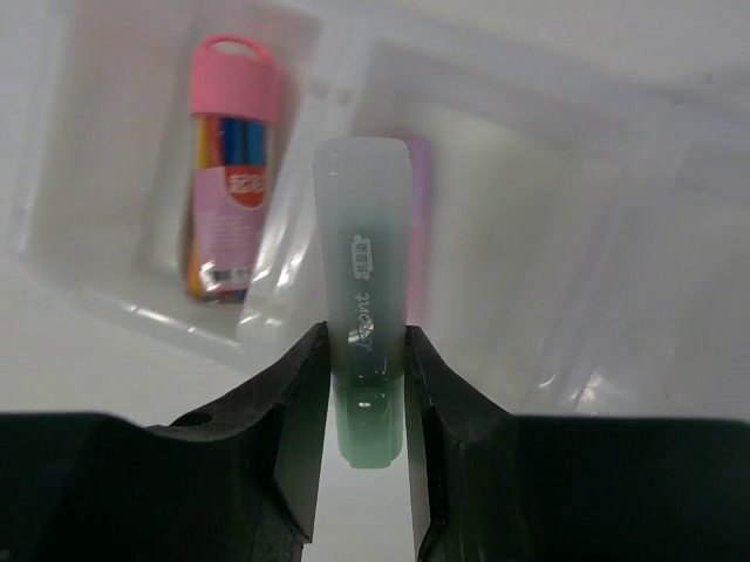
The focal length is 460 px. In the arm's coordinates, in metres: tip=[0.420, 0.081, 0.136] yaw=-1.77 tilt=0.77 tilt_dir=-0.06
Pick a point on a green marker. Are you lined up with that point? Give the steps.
Green marker: pixel (365, 269)
Where the gripper would land, going straight down: (367, 336)
Gap right in the picture ≈ 0.003 m
Gap up in the picture ≈ 0.024 m
Picture right, in the arm's axes = (cos(yaw), sin(yaw)) = (cos(-1.77), sin(-1.77)) = (-0.198, -0.980)
Picture up, in the arm's axes = (-sin(yaw), cos(yaw)) = (0.980, -0.198)
Move = gap right · picture right + gap up · picture up = 0.003 · (-0.198, -0.980) + 0.024 · (0.980, -0.198) = (0.023, -0.008) m
New position = tip + move = (0.420, 0.081) + (0.023, -0.008) = (0.443, 0.073) m
Length of the move = √(0.023² + (-0.008)²) = 0.024 m
Lined up (within 0.02 m)? 0.024 ≥ 0.02, so no
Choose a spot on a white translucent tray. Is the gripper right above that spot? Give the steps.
White translucent tray: pixel (342, 70)
Where the gripper would land, going straight down: (367, 336)
Gap right in the picture ≈ -0.016 m
Gap up in the picture ≈ 0.096 m
Picture right, in the arm's axes = (cos(yaw), sin(yaw)) = (cos(-1.77), sin(-1.77)) = (-0.198, -0.980)
Picture up, in the arm's axes = (-sin(yaw), cos(yaw)) = (0.980, -0.198)
Move = gap right · picture right + gap up · picture up = -0.016 · (-0.198, -0.980) + 0.096 · (0.980, -0.198) = (0.097, -0.003) m
New position = tip + move = (0.420, 0.081) + (0.097, -0.003) = (0.517, 0.078) m
Length of the move = √(0.097² + (-0.003)²) = 0.097 m
Lined up (within 0.02 m)? 0.097 ≥ 0.02, so no
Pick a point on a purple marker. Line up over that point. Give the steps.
Purple marker: pixel (421, 224)
Where the gripper would land, going straight down: (367, 336)
Gap right in the picture ≈ 0.010 m
Gap up in the picture ≈ 0.037 m
Picture right, in the arm's axes = (cos(yaw), sin(yaw)) = (cos(-1.77), sin(-1.77)) = (-0.198, -0.980)
Picture up, in the arm's axes = (-sin(yaw), cos(yaw)) = (0.980, -0.198)
Move = gap right · picture right + gap up · picture up = 0.010 · (-0.198, -0.980) + 0.037 · (0.980, -0.198) = (0.034, -0.017) m
New position = tip + move = (0.420, 0.081) + (0.034, -0.017) = (0.454, 0.064) m
Length of the move = √(0.034² + (-0.017)²) = 0.038 m
Lined up to begin with (within 0.02 m)? 0.038 ≥ 0.02, so no
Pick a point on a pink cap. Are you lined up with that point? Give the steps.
Pink cap: pixel (236, 84)
Where the gripper would land, going straight down: (367, 336)
Gap right in the picture ≈ -0.076 m
Gap up in the picture ≈ 0.103 m
Picture right, in the arm's axes = (cos(yaw), sin(yaw)) = (cos(-1.77), sin(-1.77)) = (-0.198, -0.980)
Picture up, in the arm's axes = (-sin(yaw), cos(yaw)) = (0.980, -0.198)
Move = gap right · picture right + gap up · picture up = -0.076 · (-0.198, -0.980) + 0.103 · (0.980, -0.198) = (0.116, 0.054) m
New position = tip + move = (0.420, 0.081) + (0.116, 0.054) = (0.536, 0.135) m
Length of the move = √(0.116² + 0.054²) = 0.128 m
Lined up (within 0.02 m)? 0.128 ≥ 0.02, so no
